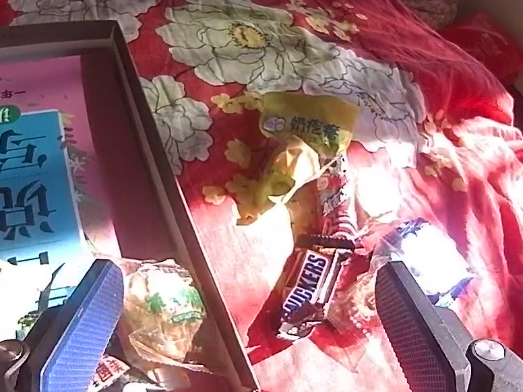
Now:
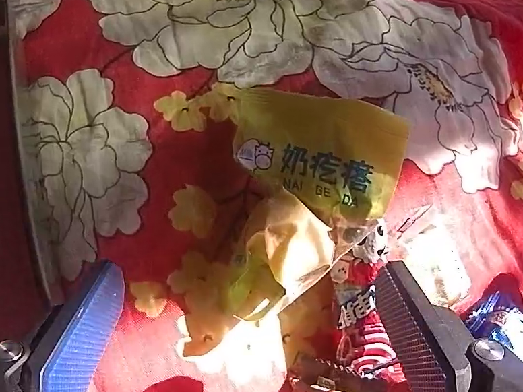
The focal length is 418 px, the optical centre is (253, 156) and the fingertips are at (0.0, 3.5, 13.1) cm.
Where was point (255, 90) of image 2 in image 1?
[272, 93]
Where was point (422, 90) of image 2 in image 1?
[365, 106]
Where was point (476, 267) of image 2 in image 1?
[402, 206]
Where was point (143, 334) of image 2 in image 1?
[212, 214]
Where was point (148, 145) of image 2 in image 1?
[210, 118]
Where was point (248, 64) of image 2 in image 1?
[264, 83]
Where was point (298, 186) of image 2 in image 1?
[300, 135]
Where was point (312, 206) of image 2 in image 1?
[309, 144]
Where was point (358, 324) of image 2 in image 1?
[334, 211]
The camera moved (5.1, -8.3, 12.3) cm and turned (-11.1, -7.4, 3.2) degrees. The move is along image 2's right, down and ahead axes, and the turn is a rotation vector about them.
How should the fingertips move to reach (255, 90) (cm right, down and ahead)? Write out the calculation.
In image 1: (272, 93)
Lens distortion: small
Corrected for the turn = (272, 93) rotated by (11.1, 7.4, -3.2) degrees = (323, 2)
Shift in y = 2 - 90 = -88 px
Pixels from centre = 2 - 156 = -154 px
Depth = (focal length * move down - pixels from centre * move ahead) / shift = (418 * (-8.3) - (-154) * 12.3) / (-88) = (-3469.4 - (-1894.2)) / (-88) = -1575.2 / (-88) = 17.9 cm
Right of the camera = (x - centre x) * depth / focal length = (255 - 253) * 17.9 / 418 = 0.1 cm
Down from the camera = (y - centre y) * depth / focal length = (90 - 156) * 17.9 / 418 = -2.8 cm
Offset = (right, down, depth) - fingertips = (0.1, -2.8, 17.9) - (0.0, 3.5, 13.1) = (0.1, -6.3, 4.8) cm
If I closed now, would that point be between the fingertips? no
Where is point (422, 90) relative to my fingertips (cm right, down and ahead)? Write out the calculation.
In image 1: (365, 106)
Lens distortion: large, but it mostly cancels out here
Corrected for the turn = (365, 106) rotated by (11.1, 7.4, -3.2) degrees = (427, 8)
Shift in y = 8 - 90 = -82 px
Pixels from centre = 8 - 156 = -148 px
Depth = (focal length * move down - pixels from centre * move ahead) / shift = (418 * (-8.3) - (-148) * 12.3) / (-82) = (-3469.4 - (-1820.4)) / (-82) = -1649 / (-82) = 20.1 cm
Right of the camera: about 8.7 cm
Down from the camera: about -3.4 cm
Offset = (right, down, depth) - fingertips = (8.7, -3.4, 20.1) - (0.0, 3.5, 13.1) = (8.7, -6.9, 7.0) cm
If I closed now, would that point be between the fingertips? no
